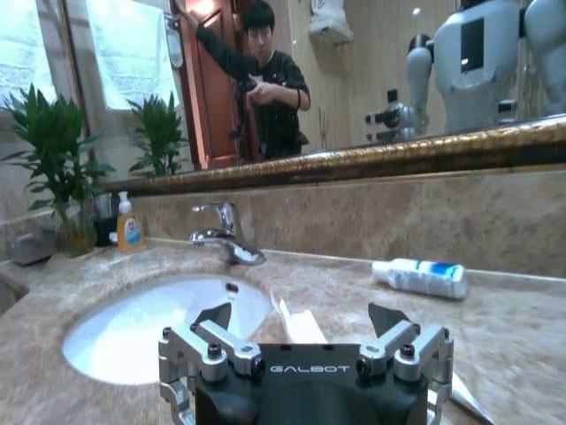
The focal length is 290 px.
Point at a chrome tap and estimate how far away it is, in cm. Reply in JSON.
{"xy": [236, 251], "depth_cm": 70.8}
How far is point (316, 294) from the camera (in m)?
0.516
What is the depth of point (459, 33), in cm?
111.8
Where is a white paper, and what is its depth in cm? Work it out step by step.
Location: (128, 31)
Edges: (97, 59), (167, 46)
Size in the image = √((167 - 97)² + (59 - 46)²) = 71 px
Actual size ≈ 37.4 cm
Depth = focal length × actual size / size in the image = 290 × 37.4 / 71 = 152.8 cm
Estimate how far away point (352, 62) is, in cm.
300.3
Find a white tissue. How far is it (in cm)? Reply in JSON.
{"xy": [24, 65], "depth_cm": 130.5}
